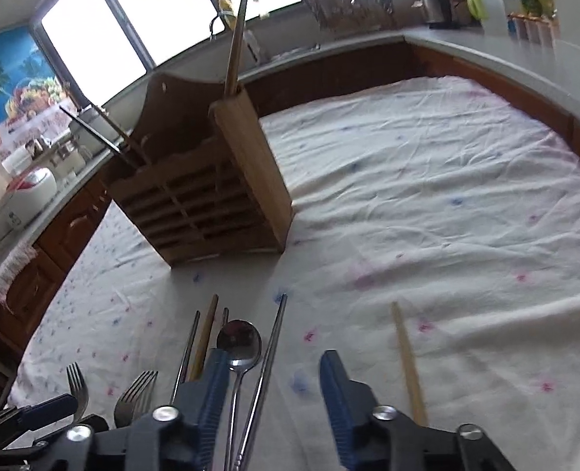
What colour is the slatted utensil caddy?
Brown
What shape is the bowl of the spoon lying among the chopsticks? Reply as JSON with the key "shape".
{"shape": "oval"}
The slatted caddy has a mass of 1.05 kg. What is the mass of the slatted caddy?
The slatted caddy has a mass of 1.05 kg.
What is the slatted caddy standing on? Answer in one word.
Cloth
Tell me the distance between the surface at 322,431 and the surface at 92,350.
about 25.3 cm
